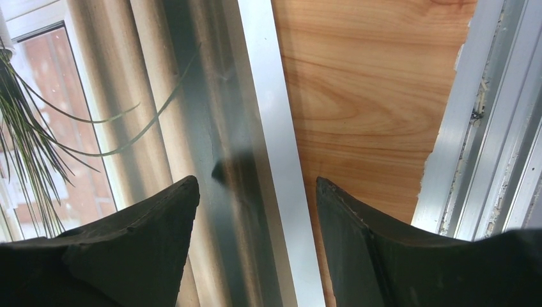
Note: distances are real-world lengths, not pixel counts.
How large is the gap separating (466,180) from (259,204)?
112 mm

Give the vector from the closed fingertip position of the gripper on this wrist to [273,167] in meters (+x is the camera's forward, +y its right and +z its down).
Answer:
(0.004, 0.009, -0.010)

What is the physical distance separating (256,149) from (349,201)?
0.212ft

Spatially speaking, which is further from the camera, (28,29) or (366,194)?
(28,29)

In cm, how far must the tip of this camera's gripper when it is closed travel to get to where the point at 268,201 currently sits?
1.5

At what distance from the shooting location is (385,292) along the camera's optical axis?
0.06m

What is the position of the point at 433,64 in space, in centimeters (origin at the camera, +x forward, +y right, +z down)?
(12.7, 7.7, -4.1)

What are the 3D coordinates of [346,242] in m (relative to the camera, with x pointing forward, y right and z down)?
(0.095, 0.027, 0.031)

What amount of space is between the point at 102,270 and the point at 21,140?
197 millimetres

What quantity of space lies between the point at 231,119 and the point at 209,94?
1.9cm

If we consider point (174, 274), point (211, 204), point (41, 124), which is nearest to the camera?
point (174, 274)

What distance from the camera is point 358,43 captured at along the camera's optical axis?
5.23 inches

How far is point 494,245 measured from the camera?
0.04 meters

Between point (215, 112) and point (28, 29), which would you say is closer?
point (215, 112)

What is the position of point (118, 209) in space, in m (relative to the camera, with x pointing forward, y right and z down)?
(0.186, -0.102, 0.039)

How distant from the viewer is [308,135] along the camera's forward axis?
147mm

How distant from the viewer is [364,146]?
0.14 meters

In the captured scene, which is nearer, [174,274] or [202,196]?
[174,274]

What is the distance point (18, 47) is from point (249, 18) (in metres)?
0.16

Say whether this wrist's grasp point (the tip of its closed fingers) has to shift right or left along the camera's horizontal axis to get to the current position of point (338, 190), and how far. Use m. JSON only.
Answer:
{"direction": "right", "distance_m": 0.037}

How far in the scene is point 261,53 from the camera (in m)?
0.14

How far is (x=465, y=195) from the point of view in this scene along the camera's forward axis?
144mm

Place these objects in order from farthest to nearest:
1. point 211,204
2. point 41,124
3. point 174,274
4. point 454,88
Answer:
point 41,124 → point 211,204 → point 454,88 → point 174,274

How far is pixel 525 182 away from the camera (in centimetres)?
13.8

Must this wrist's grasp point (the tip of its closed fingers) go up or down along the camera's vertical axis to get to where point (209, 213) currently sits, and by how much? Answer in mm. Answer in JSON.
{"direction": "down", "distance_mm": 20}

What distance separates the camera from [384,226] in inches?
3.14

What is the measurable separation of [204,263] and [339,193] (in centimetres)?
10.9
